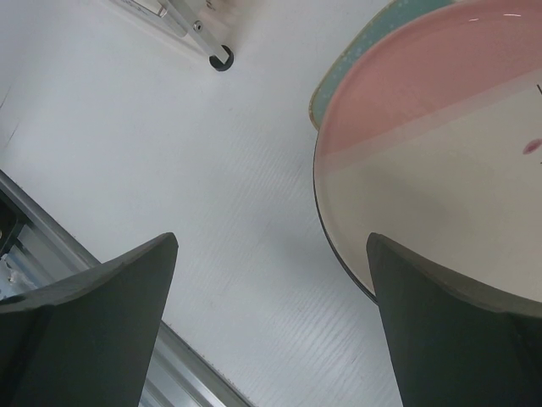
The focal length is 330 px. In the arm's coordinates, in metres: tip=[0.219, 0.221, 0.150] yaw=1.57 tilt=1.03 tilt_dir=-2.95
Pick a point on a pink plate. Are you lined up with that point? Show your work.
Pink plate: at (428, 163)
Going straight down, the gripper lands at: (321, 246)
Error right in the image ≈ 0.080 m
Error up in the image ≈ 0.051 m
Image right, in the arm's axes = (cos(yaw), sin(yaw)) = (cos(1.57), sin(1.57)) = (0.001, 1.000)
Image up, in the arm's axes = (-sin(yaw), cos(yaw)) = (-1.000, 0.001)
Move = error right · image right + error up · image up = 0.080 · (0.001, 1.000) + 0.051 · (-1.000, 0.001) = (-0.051, 0.080) m
Goal = tip + move = (0.219, 0.221) + (-0.051, 0.080) = (0.168, 0.301) m
Length of the move = √((-0.051)² + 0.080²) = 0.095 m
Lined up (within 0.02 m)? 0.095 ≥ 0.02, so no
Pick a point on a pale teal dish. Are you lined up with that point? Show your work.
Pale teal dish: at (400, 17)
Going straight down, the gripper lands at: (321, 246)
Error right in the image ≈ 0.070 m
Error up in the image ≈ 0.169 m
Image right, in the arm's axes = (cos(yaw), sin(yaw)) = (cos(1.57), sin(1.57)) = (0.001, 1.000)
Image up, in the arm's axes = (-sin(yaw), cos(yaw)) = (-1.000, 0.001)
Move = error right · image right + error up · image up = 0.070 · (0.001, 1.000) + 0.169 · (-1.000, 0.001) = (-0.169, 0.070) m
Goal = tip + move = (0.219, 0.221) + (-0.169, 0.070) = (0.050, 0.291) m
Length of the move = √((-0.169)² + 0.070²) = 0.183 m
Lined up (within 0.02 m)? 0.183 ≥ 0.02, so no
